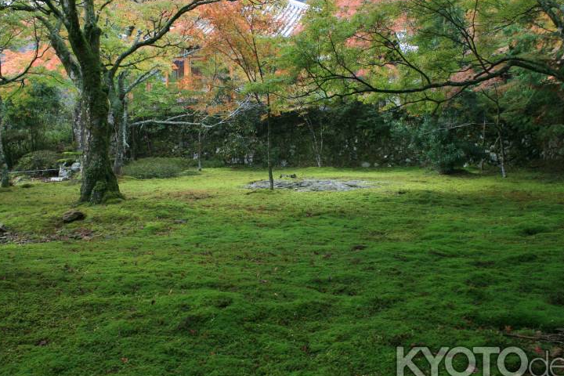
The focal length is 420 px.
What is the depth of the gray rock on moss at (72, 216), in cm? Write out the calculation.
Edges: (61, 219), (85, 214)
Actual size ≈ 33.5 cm
Apparent size = √((85 − 61)² + (219 − 214)²) = 25 px
Distance = focal length × actual size ÷ apparent size = 420 × 33.5 ÷ 25 = 562.8 cm
